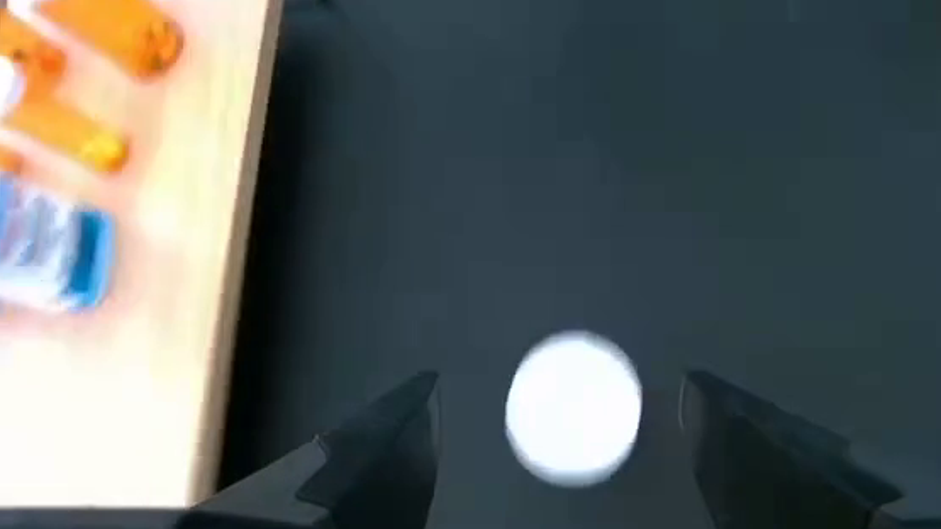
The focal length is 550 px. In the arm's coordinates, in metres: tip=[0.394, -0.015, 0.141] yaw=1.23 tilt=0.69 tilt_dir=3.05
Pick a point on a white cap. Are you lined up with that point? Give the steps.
White cap: pixel (575, 390)
Where the gripper would land if it went straight down: (586, 436)
Gap right in the image ≈ -0.002 m
Gap up in the image ≈ 0.015 m
Image right, in the arm's axes = (cos(yaw), sin(yaw)) = (cos(1.23), sin(1.23)) = (0.334, 0.942)
Image up, in the arm's axes = (-sin(yaw), cos(yaw)) = (-0.942, 0.334)
Move = gap right · image right + gap up · image up = -0.002 · (0.334, 0.942) + 0.015 · (-0.942, 0.334) = (-0.015, 0.003) m
New position = tip + move = (0.394, -0.015) + (-0.015, 0.003) = (0.379, -0.012) m
Length of the move = √((-0.015)² + 0.003²) = 0.015 m
Lined up (within 0.02 m)? 0.015 < 0.02, so yes
